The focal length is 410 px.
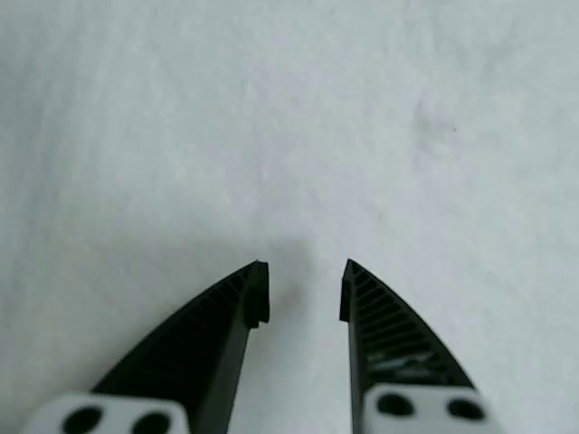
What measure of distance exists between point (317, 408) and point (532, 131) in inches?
5.09

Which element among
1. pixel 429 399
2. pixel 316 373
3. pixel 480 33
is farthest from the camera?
pixel 480 33

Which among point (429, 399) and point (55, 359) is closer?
point (429, 399)

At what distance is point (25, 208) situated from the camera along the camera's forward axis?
0.146 meters

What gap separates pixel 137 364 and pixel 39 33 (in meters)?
0.133

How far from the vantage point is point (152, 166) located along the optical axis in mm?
152

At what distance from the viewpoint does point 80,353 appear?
144 mm

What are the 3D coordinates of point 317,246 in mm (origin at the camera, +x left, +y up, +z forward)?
(-10, -11, 148)

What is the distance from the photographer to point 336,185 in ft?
0.497

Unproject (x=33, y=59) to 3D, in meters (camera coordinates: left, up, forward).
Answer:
(0.095, 0.058, 0.151)

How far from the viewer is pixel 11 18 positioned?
0.152 metres

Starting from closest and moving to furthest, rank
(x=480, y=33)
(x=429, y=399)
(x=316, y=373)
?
1. (x=429, y=399)
2. (x=316, y=373)
3. (x=480, y=33)

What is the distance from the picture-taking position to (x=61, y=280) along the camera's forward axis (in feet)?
0.481

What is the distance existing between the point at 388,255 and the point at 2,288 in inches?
5.35

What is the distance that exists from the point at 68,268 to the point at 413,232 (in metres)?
0.126

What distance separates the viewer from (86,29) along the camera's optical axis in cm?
15.3

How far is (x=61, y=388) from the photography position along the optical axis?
143mm

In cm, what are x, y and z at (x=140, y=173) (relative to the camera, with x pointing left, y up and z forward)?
(5.5, 1.6, 15.2)

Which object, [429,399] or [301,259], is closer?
[429,399]

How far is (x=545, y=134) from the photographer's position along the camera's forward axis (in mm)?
157

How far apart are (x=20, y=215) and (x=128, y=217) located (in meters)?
0.037

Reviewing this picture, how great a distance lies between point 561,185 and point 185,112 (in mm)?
144
